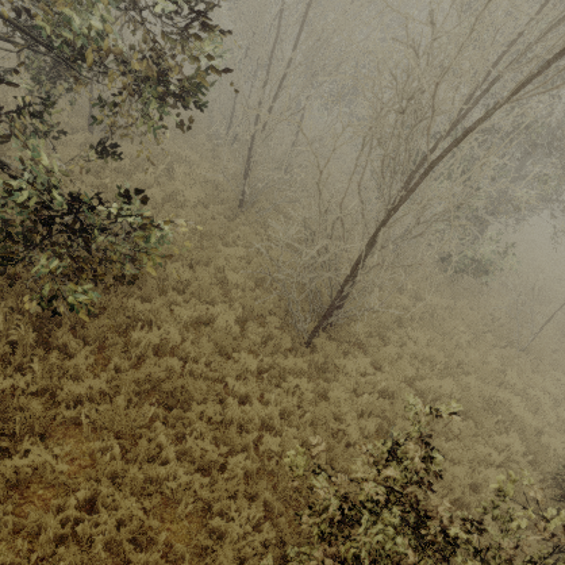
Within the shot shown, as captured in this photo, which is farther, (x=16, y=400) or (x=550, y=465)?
(x=550, y=465)

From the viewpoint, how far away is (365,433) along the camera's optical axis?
7800 millimetres

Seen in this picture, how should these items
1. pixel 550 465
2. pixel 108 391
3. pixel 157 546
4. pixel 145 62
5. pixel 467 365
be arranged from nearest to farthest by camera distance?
pixel 157 546 < pixel 145 62 < pixel 108 391 < pixel 550 465 < pixel 467 365

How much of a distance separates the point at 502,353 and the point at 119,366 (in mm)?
10757

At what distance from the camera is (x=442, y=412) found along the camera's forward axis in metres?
3.51

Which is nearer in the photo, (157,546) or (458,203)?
(157,546)

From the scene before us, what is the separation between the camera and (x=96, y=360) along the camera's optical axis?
7.35m

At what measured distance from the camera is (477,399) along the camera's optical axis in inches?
386

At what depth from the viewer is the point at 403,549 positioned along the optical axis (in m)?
3.00

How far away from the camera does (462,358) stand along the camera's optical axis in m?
11.4

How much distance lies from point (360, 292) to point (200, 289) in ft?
11.4

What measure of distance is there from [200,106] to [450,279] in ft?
40.4

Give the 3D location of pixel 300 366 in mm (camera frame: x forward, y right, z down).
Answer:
(8225, 368, 1674)

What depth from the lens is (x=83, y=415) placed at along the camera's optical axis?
5857mm

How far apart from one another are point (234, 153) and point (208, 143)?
1.22 metres

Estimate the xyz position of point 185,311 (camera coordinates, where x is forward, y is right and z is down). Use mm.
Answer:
(8654, -1900, 630)

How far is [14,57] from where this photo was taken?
17.5m

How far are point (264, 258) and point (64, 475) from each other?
706 centimetres

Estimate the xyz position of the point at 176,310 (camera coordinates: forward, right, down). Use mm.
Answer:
(8601, -2072, 599)

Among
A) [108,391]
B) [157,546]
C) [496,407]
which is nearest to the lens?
[157,546]

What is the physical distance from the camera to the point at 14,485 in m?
5.20

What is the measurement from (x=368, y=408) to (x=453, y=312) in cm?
617

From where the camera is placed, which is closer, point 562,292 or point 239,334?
point 239,334
